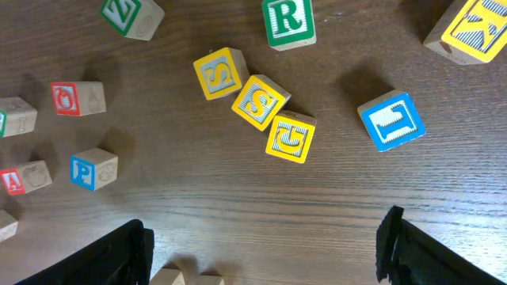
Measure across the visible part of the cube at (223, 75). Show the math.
Real span ≈ 3.1 cm
Opposite edges: (215, 52), (230, 93)
Span in pixels = sqrt((230 - 215)^2 + (93 - 52)^2) = 44 px
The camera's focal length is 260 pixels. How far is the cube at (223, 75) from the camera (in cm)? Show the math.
Depth = focal length * real span / span in pixels = 260 * 3.1 / 44 = 18.3 cm
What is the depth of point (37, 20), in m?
0.260
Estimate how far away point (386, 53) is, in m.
0.184
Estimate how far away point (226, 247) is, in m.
0.267
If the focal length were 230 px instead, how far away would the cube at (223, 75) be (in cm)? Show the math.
Depth = focal length * real span / span in pixels = 230 * 3.1 / 44 = 16.2 cm
